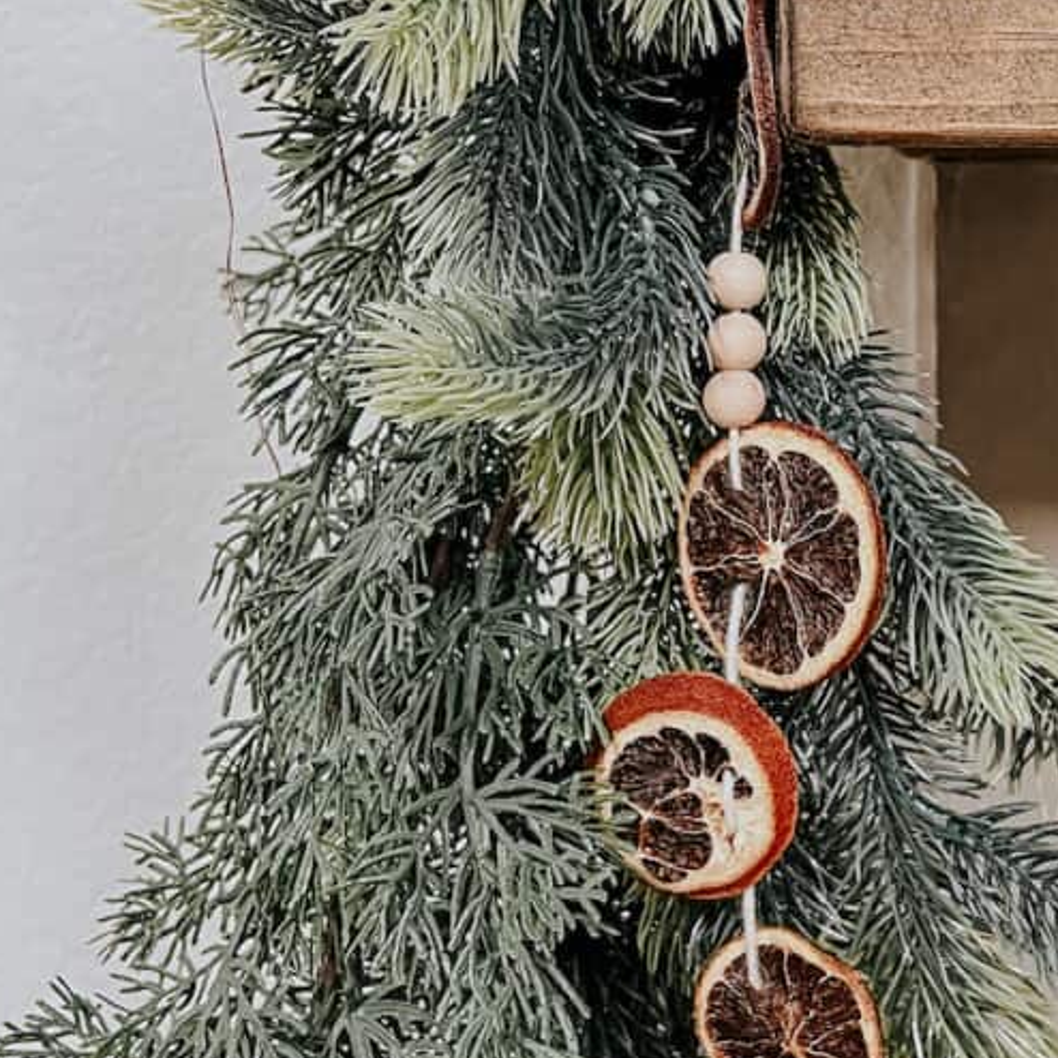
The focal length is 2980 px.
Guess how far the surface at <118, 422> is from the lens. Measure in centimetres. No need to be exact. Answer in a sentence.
The camera is separated from the surface at <118, 422> by 91 centimetres.

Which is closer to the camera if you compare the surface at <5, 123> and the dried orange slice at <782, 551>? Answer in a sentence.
In this photo, of the surface at <5, 123> and the dried orange slice at <782, 551>, the one closer to the camera is the dried orange slice at <782, 551>.

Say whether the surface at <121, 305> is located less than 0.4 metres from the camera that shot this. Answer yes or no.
No

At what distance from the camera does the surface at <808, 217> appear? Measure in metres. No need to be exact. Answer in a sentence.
From the viewpoint of this photo, the surface at <808, 217> is 0.74 metres away.

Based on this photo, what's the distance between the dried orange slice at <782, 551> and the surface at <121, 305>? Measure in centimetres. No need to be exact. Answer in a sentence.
Measured in 3D, the distance from the dried orange slice at <782, 551> to the surface at <121, 305> is 31 centimetres.

